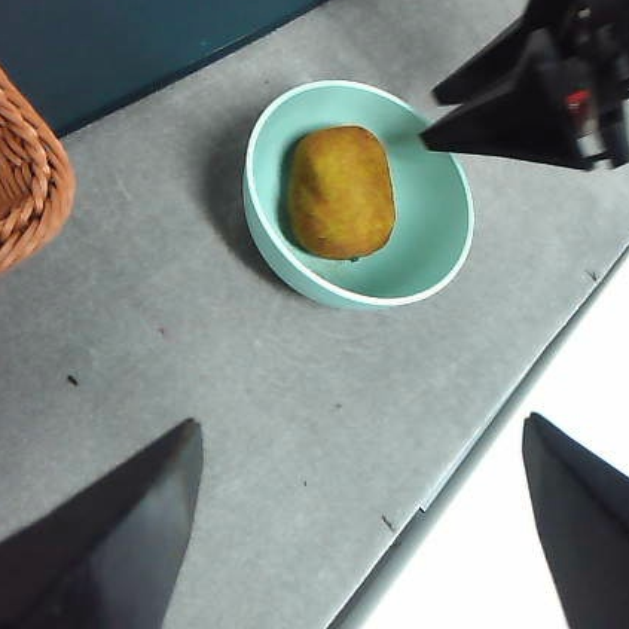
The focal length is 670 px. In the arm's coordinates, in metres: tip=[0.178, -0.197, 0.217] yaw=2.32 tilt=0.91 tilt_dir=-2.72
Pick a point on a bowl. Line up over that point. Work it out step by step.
Bowl: pixel (434, 249)
Going straight down, the gripper lands at: (193, 547)
Gap right in the picture ≈ 0.102 m
Gap up in the picture ≈ 0.144 m
Picture right, in the arm's axes = (cos(yaw), sin(yaw)) = (cos(2.32), sin(2.32)) = (-0.681, 0.732)
Picture up, in the arm's axes = (-sin(yaw), cos(yaw)) = (-0.732, -0.681)
Move = gap right × picture right + gap up × picture up = 0.102 × (-0.681, 0.732) + 0.144 × (-0.732, -0.681) = (-0.175, -0.023) m
Target = tip + move = (0.178, -0.197) + (-0.175, -0.023) = (0.003, -0.220) m
Length of the move = √((-0.175)² + (-0.023)²) = 0.177 m
Already lined up (within 0.02 m)? 0.177 ≥ 0.02, so no
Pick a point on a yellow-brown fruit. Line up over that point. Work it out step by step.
Yellow-brown fruit: pixel (341, 192)
Going straight down, the gripper lands at: (193, 547)
Gap right in the picture ≈ 0.044 m
Gap up in the picture ≈ 0.156 m
Picture right, in the arm's axes = (cos(yaw), sin(yaw)) = (cos(2.32), sin(2.32)) = (-0.681, 0.732)
Picture up, in the arm's axes = (-sin(yaw), cos(yaw)) = (-0.732, -0.681)
Move = gap right × picture right + gap up × picture up = 0.044 × (-0.681, 0.732) + 0.156 × (-0.732, -0.681) = (-0.144, -0.074) m
Target = tip + move = (0.178, -0.197) + (-0.144, -0.074) = (0.034, -0.271) m
Length of the move = √((-0.144)² + (-0.074)²) = 0.162 m
Already lined up (within 0.02 m)? 0.162 ≥ 0.02, so no
